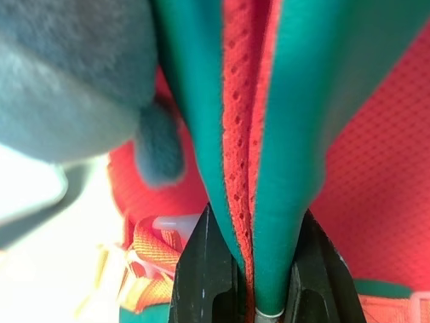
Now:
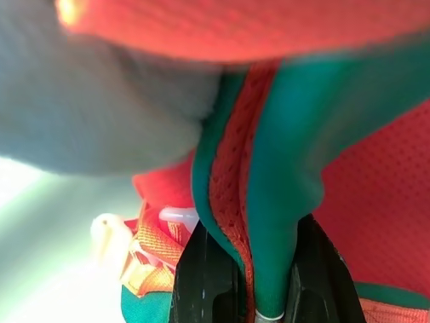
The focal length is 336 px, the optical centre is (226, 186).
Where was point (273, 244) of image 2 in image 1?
moved
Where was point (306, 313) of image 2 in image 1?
on the gripper
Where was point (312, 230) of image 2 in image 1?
on the gripper
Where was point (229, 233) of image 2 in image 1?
moved
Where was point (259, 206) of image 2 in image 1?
moved
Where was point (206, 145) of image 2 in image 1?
moved
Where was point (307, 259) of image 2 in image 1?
on the gripper
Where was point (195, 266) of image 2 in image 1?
on the gripper
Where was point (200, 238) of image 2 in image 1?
on the gripper
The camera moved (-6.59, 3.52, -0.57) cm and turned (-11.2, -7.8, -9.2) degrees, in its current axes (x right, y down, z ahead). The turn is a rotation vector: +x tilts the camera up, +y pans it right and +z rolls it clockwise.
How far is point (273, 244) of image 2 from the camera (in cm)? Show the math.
Match in image 1: it moved, so can't triangulate
Estimated depth ≈ 8.0 cm
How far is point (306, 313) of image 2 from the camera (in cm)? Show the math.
Match in image 1: it moves with the camera, so can't triangulate
Estimated depth ≈ 7.9 cm
